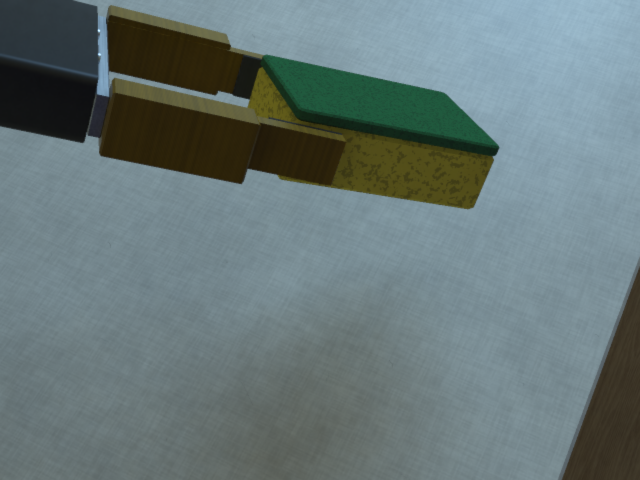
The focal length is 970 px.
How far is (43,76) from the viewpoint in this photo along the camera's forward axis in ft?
1.303

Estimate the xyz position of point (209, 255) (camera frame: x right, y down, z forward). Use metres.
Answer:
(-0.067, 0.009, 0.587)

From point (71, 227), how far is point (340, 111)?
0.742 ft

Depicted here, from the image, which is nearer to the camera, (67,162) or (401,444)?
(401,444)

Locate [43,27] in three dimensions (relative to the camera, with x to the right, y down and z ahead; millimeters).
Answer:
(-124, -96, 436)

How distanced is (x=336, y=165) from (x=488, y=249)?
0.168m

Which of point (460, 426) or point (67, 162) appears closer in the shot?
point (460, 426)

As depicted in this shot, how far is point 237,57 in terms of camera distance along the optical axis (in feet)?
1.676

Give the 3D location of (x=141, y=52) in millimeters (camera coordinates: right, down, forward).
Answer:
(-92, -97, 499)

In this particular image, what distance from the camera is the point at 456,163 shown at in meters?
0.482

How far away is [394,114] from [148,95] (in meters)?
0.130

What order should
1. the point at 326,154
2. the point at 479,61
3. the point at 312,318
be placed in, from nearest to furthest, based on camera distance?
the point at 326,154, the point at 312,318, the point at 479,61

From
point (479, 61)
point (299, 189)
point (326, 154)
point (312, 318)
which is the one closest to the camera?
point (326, 154)

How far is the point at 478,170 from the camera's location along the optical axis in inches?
19.21

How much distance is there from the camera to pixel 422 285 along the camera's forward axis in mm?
570

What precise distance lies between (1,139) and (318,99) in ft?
0.907

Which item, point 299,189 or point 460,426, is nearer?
point 460,426

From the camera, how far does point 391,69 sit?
659 mm

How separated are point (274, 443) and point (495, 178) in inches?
8.58

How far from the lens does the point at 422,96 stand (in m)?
0.521

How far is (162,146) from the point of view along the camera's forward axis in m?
0.414

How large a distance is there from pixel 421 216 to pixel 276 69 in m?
0.159

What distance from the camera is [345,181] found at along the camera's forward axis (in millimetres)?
468
